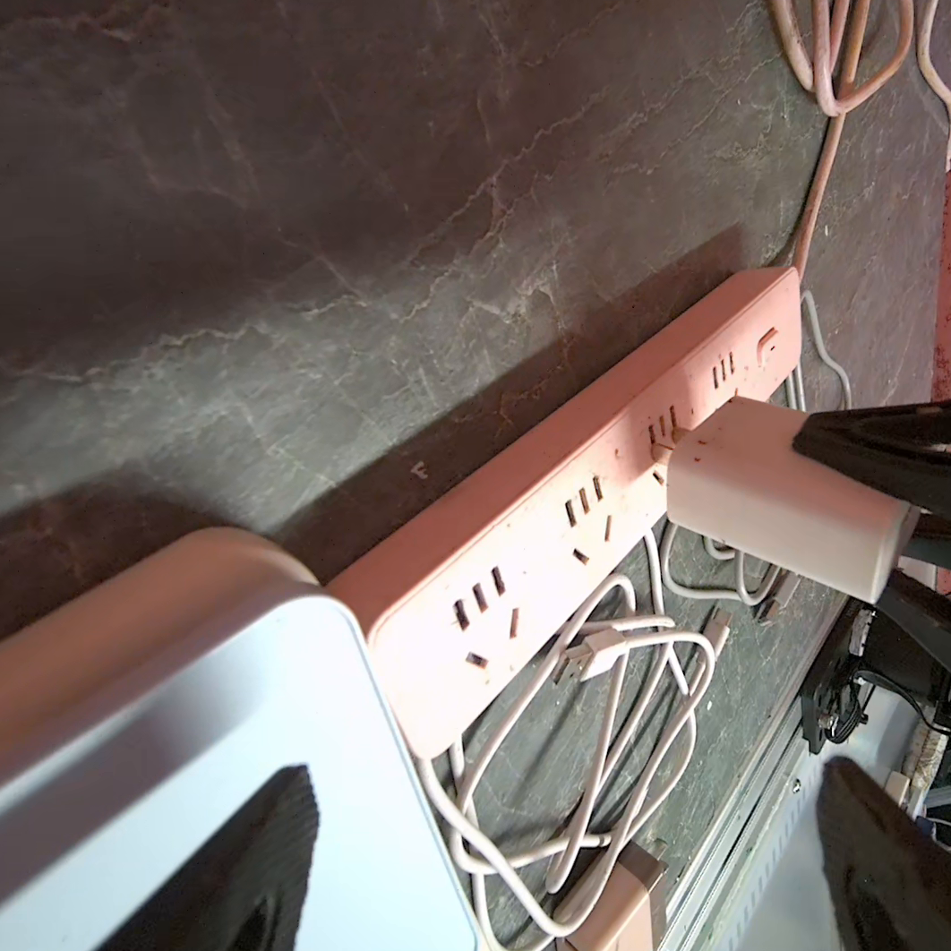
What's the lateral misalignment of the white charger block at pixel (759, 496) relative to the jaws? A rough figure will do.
5 cm right, roughly.
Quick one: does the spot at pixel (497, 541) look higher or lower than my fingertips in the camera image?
The spot at pixel (497, 541) is higher in the camera image.
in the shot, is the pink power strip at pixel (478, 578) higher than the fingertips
Yes.
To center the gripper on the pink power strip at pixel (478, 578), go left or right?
Left, I think.
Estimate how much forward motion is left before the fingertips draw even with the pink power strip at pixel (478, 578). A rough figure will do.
I'd say 6 cm.
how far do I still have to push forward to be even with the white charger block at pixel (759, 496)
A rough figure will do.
7 cm ahead.
